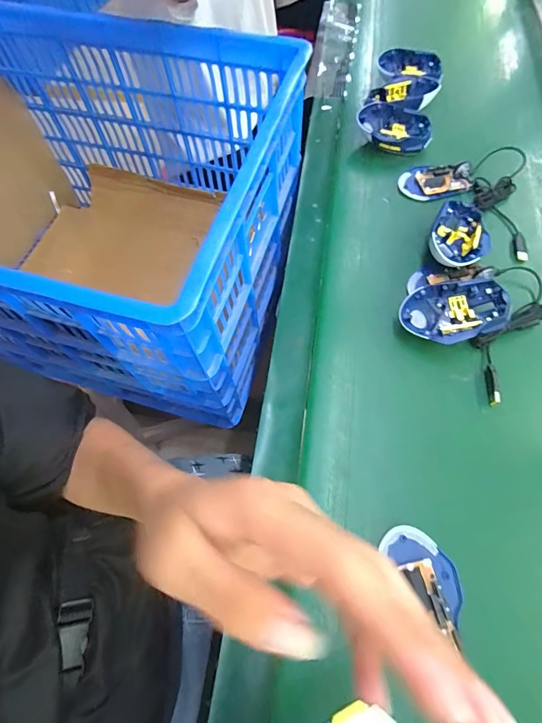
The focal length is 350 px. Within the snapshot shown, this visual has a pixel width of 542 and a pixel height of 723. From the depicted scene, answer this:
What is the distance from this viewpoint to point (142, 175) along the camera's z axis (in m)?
0.76

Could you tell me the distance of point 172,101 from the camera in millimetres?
604

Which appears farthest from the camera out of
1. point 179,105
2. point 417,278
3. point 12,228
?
point 12,228

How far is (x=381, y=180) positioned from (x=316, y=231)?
0.15 m

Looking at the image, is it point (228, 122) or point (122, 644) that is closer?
point (122, 644)

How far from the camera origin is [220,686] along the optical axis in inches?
12.27

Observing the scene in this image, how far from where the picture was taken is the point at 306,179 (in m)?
0.57

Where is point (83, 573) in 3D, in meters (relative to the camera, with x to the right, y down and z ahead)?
(-0.183, 0.206, 0.345)

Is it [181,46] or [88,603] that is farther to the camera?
[181,46]

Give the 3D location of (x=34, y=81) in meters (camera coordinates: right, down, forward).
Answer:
(-0.429, -0.508, 0.645)

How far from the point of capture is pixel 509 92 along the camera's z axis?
1160mm

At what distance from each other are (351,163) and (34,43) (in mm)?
555

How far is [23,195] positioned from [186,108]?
49.8 centimetres

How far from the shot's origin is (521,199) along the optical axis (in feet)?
1.73

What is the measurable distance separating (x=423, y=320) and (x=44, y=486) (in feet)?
1.45

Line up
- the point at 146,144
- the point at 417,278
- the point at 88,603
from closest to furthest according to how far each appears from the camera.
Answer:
the point at 88,603 → the point at 417,278 → the point at 146,144

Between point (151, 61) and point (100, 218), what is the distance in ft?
1.45

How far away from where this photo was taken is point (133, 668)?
0.34m

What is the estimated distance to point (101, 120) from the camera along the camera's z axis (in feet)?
2.23

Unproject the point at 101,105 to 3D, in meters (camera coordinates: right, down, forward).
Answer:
(-0.312, -0.471, 0.652)

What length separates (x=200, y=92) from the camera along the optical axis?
1.878 feet

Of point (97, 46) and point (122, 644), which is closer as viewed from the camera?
point (122, 644)

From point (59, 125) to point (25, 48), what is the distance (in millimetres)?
131
